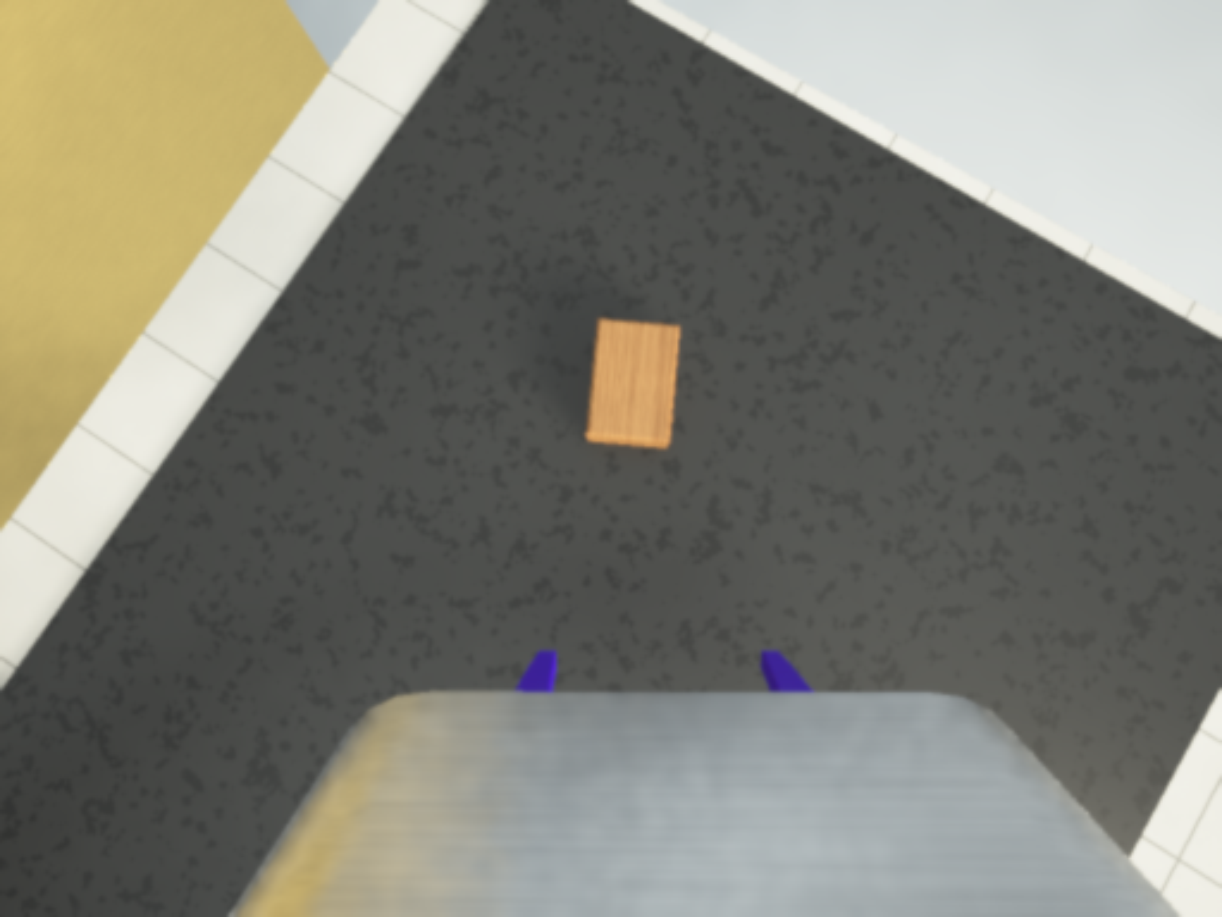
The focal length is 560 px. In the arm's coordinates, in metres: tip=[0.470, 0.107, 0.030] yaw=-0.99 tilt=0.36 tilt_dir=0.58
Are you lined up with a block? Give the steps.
Block: at (633, 383)
Spot straight below the gripper: (646, 608)
Offset right in the image ≈ -0.006 m
Offset up in the image ≈ 0.095 m
Image right, in the arm's axes = (cos(yaw), sin(yaw)) = (cos(-0.99), sin(-0.99)) = (0.549, -0.836)
Image up, in the arm's axes = (-sin(yaw), cos(yaw)) = (0.836, 0.549)
Move = offset right * image right + offset up * image up = -0.006 * (0.549, -0.836) + 0.095 * (0.836, 0.549) = (0.076, 0.057) m
Goal = tip + move = (0.470, 0.107) + (0.076, 0.057) = (0.546, 0.164) m
Distance to move = sqrt(0.076^2 + 0.057^2) = 0.095 m
Lined up (within 0.02 m)? 0.095 >= 0.02, so no
